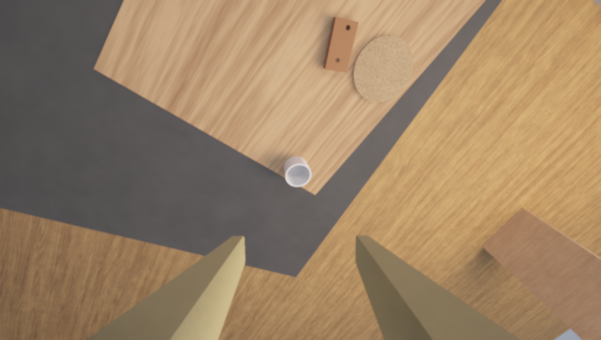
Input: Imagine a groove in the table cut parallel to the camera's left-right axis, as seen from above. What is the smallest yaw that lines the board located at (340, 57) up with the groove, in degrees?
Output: 80 deg.
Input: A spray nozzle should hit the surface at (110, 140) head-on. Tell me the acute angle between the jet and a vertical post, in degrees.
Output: 0 deg.
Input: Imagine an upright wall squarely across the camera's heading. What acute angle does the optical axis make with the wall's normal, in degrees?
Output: 59 deg.
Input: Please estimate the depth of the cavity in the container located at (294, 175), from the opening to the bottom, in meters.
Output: 0.03 m.
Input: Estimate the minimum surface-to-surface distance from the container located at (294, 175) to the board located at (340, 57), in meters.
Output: 0.14 m.
